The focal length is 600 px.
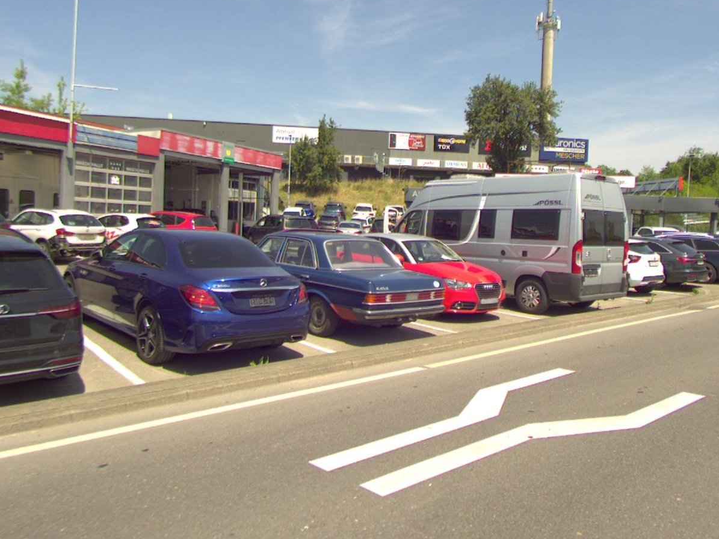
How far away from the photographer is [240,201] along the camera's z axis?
41361 millimetres

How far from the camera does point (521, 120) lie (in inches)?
2336

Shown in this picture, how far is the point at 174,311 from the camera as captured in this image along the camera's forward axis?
6.38 m

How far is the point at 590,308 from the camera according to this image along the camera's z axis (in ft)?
41.5

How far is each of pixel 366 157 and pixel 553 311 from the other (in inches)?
2708

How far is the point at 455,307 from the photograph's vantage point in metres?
10.3

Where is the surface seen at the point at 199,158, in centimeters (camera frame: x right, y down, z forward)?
(-767, -511, 2815)

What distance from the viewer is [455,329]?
31.9ft

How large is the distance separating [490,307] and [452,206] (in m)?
3.42

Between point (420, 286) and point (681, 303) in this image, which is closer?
point (420, 286)

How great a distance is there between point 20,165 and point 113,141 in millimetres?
5815

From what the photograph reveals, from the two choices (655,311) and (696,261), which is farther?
(696,261)

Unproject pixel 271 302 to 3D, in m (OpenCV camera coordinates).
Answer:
(-0.98, 0.35, 6.64)

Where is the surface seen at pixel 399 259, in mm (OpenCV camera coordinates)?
(630, -155, 9475)

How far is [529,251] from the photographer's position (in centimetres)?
1169

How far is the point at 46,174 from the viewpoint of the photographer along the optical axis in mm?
26972

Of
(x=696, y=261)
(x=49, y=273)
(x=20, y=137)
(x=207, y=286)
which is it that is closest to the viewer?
(x=49, y=273)

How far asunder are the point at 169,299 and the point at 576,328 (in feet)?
21.4

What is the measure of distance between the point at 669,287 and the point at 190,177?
27.9 metres

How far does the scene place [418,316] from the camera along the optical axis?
338 inches

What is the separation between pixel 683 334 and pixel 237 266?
695 centimetres

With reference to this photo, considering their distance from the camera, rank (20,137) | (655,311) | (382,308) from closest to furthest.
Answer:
(382,308), (655,311), (20,137)
